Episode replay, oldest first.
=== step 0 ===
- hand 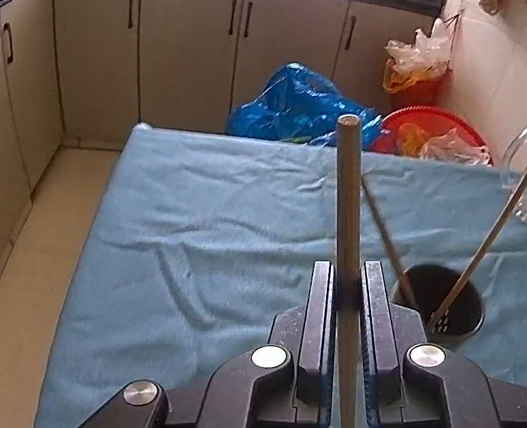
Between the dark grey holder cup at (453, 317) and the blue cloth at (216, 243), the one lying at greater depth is the blue cloth.
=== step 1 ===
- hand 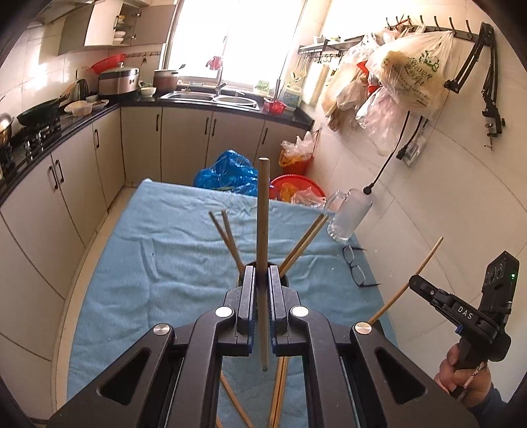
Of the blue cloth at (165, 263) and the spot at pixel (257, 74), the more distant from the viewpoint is the spot at pixel (257, 74).
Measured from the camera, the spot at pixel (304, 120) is 1.4 m away.
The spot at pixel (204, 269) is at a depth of 0.4 m.
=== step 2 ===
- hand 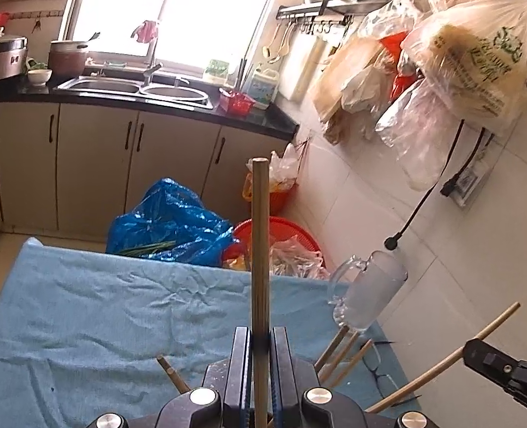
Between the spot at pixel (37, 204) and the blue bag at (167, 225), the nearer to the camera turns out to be the blue bag at (167, 225).
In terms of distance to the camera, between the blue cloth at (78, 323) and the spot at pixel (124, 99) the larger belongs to the spot at pixel (124, 99).
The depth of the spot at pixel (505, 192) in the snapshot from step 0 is 0.6 m.
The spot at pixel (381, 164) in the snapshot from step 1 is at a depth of 0.7 m.
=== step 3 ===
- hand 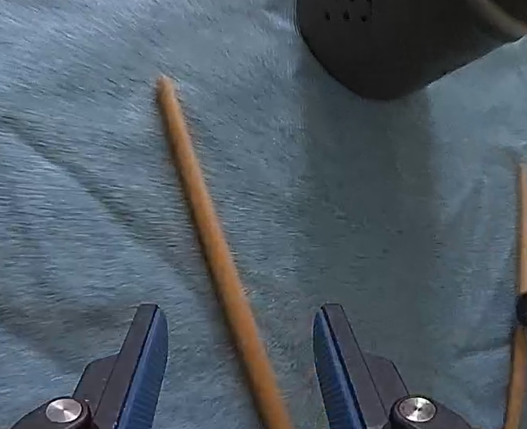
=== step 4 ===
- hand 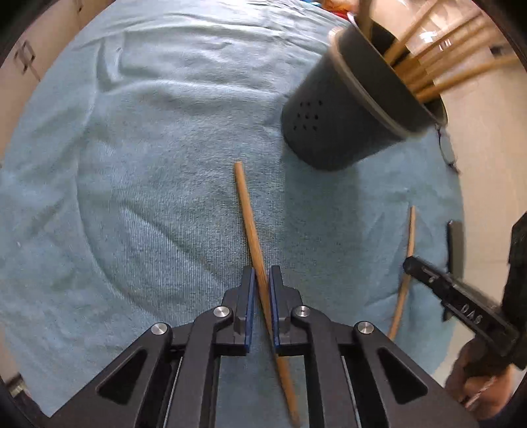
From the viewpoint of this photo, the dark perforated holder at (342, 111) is 0.1 m away.
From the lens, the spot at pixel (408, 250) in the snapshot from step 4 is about 0.2 m away.
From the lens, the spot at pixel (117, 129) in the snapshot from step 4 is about 0.1 m away.
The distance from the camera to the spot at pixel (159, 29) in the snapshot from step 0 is 1.4 m.
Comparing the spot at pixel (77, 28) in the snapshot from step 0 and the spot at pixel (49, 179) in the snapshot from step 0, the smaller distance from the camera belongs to the spot at pixel (77, 28) in the snapshot from step 0.
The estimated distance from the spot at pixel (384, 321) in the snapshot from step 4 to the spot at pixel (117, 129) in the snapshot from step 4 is 0.3 m.
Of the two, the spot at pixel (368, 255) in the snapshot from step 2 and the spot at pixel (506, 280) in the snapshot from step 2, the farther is the spot at pixel (368, 255) in the snapshot from step 2.
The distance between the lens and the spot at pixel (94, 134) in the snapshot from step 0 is 1.7 m.
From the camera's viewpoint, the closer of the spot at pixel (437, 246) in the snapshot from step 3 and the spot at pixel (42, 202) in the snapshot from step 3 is the spot at pixel (42, 202) in the snapshot from step 3.
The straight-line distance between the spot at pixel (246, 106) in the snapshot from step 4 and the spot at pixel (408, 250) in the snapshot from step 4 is 0.2 m.
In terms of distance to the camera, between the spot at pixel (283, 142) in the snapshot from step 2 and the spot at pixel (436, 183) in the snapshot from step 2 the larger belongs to the spot at pixel (283, 142) in the snapshot from step 2.
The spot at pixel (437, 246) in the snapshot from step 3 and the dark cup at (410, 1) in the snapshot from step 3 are 0.1 m apart.
